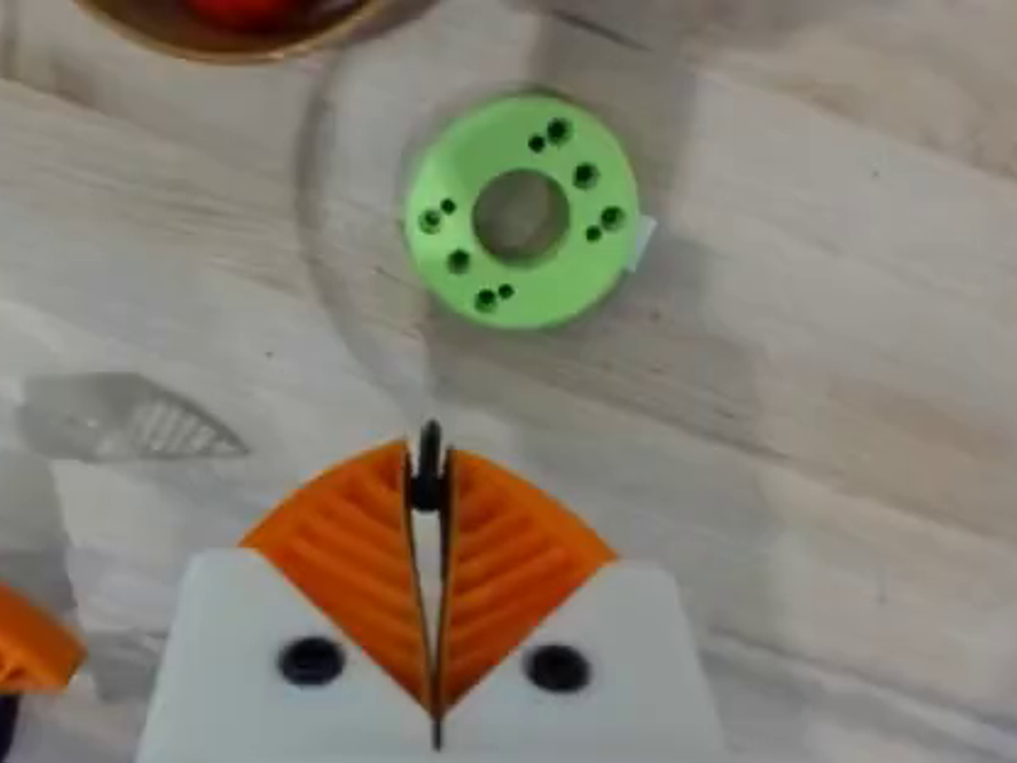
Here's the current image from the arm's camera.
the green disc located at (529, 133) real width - 8.8 cm
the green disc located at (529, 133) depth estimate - 32.8 cm
